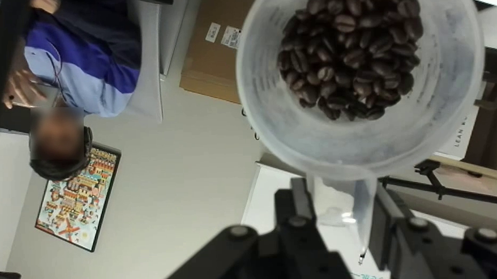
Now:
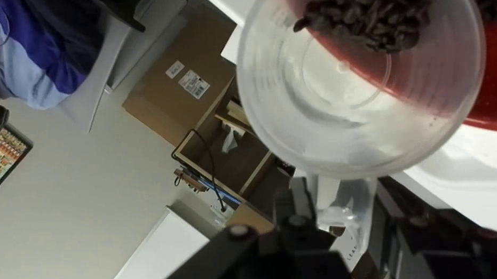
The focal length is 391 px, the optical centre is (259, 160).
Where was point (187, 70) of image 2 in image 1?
[225, 28]
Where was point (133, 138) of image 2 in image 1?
[201, 113]
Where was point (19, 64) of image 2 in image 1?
[80, 82]
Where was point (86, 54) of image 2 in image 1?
[131, 49]
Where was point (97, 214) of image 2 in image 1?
[197, 192]
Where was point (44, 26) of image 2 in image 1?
[86, 38]
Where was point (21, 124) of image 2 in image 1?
[104, 138]
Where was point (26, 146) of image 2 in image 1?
[116, 155]
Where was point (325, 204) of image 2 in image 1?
moved
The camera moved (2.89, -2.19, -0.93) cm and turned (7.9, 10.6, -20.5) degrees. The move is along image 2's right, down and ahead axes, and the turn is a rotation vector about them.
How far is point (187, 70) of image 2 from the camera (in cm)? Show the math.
In image 1: (225, 28)
Lens distortion: small
Corrected for the turn = (225, 28) rotated by (-7.9, -10.6, 20.5) degrees = (193, 66)
Disparity in x = 193 - 187 = 6 px, too small to triangulate
Depth by eye ≈ 201.7 cm
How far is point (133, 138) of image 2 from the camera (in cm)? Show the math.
In image 1: (201, 113)
Lens distortion: small
Corrected for the turn = (201, 113) rotated by (-7.9, -10.6, 20.5) degrees = (138, 134)
Disparity in x = 138 - 133 = 5 px, too small to triangulate
Depth by eye ≈ 233.3 cm
